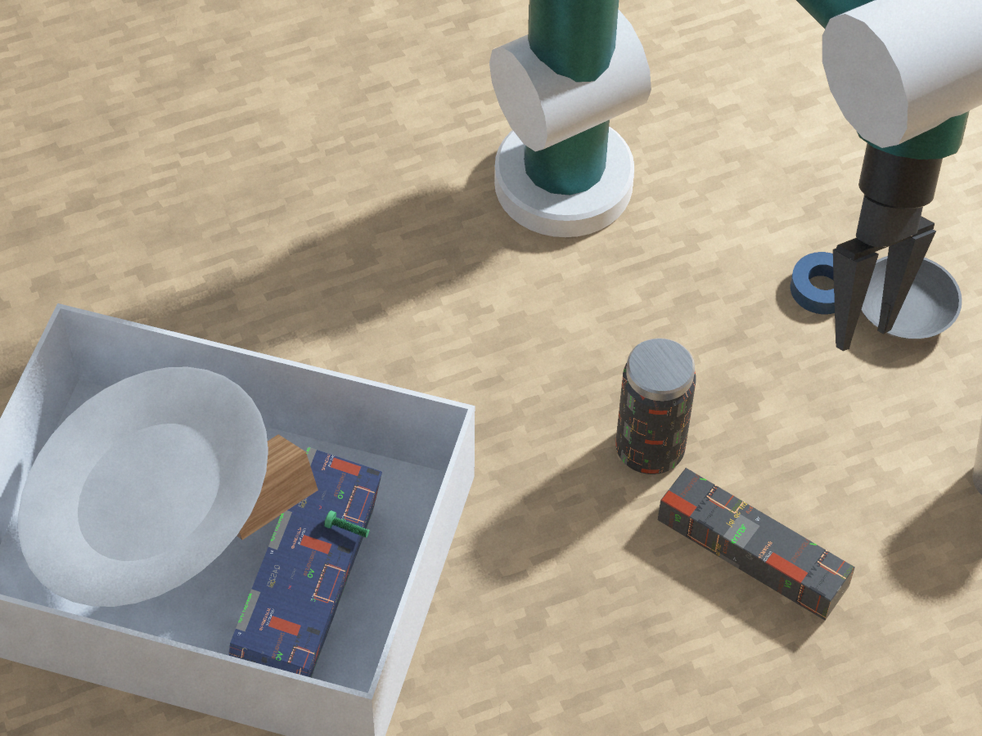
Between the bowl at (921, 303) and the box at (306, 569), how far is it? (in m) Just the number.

0.69

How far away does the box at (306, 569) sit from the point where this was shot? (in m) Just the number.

1.90

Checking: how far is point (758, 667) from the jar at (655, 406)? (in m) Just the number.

0.25

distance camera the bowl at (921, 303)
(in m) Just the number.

2.16

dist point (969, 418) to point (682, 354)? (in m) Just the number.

0.32

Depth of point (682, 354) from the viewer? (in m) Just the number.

1.96

